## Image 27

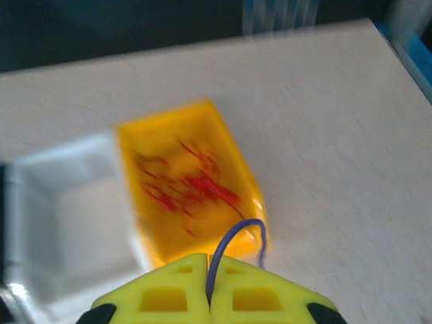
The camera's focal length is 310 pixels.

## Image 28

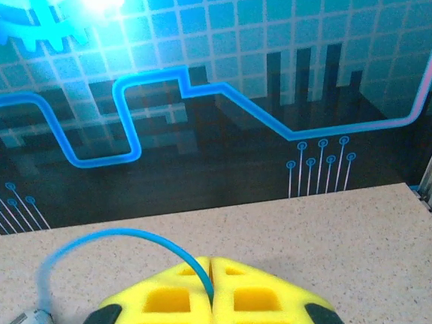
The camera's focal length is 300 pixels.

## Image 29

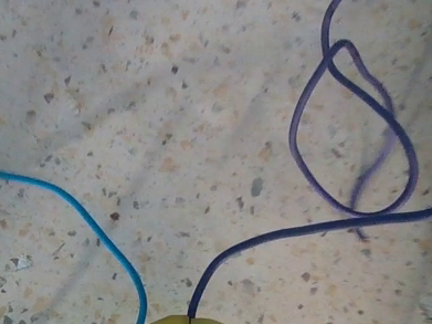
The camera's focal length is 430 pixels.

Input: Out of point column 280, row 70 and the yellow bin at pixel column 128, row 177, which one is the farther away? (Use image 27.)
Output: point column 280, row 70
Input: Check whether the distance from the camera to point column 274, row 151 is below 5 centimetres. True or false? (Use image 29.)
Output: false
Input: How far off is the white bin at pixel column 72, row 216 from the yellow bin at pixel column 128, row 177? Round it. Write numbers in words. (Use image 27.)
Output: twelve centimetres
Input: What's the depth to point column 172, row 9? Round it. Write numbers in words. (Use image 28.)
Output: thirty-seven centimetres
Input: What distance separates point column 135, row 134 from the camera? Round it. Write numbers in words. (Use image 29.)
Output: twelve centimetres
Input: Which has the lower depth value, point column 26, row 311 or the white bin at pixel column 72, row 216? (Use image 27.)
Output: point column 26, row 311
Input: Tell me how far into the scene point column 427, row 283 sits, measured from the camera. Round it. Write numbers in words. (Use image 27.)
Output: thirty-two centimetres
